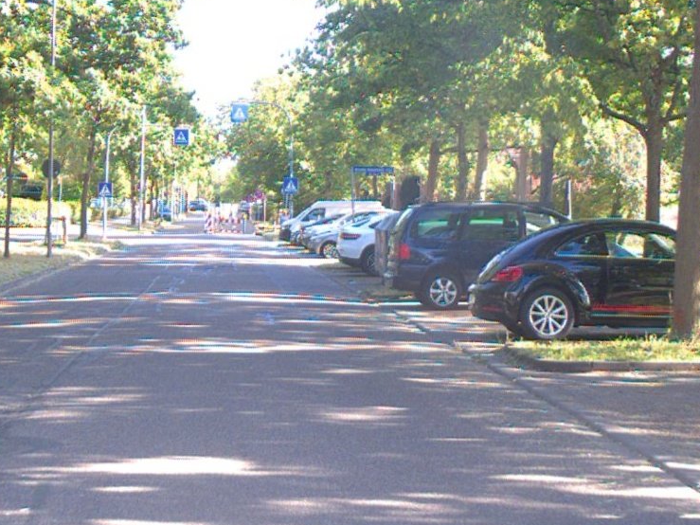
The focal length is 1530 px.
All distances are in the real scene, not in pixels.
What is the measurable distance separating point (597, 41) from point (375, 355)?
777 inches

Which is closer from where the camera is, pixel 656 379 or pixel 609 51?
pixel 656 379

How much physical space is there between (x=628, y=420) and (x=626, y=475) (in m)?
2.49

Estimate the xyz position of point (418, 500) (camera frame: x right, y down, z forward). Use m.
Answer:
(0.36, 1.22, 8.29)

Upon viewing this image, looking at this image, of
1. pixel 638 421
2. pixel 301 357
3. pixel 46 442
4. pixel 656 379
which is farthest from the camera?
pixel 301 357

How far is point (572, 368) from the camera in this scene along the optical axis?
1552 centimetres

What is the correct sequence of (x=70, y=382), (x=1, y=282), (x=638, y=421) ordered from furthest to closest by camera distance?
(x=1, y=282), (x=70, y=382), (x=638, y=421)

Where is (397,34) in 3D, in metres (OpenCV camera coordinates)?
(0.91, -4.24, 29.85)

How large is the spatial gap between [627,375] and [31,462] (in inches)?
295

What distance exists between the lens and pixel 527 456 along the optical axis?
32.7 feet

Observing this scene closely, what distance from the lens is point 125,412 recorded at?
1172cm

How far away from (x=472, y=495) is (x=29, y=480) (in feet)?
8.29

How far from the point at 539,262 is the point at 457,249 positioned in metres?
6.62

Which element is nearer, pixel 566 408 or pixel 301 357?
pixel 566 408

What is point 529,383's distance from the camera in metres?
14.2

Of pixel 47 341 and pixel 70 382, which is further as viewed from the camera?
pixel 47 341

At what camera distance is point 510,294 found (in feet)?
63.1

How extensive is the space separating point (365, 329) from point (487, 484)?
1191cm

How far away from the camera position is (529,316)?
19.1 metres

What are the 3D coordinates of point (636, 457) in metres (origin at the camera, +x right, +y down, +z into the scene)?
(1.82, 1.18, 9.93)

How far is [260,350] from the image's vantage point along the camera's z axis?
17.1m

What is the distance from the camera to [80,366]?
15.3 metres

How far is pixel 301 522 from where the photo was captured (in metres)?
7.63
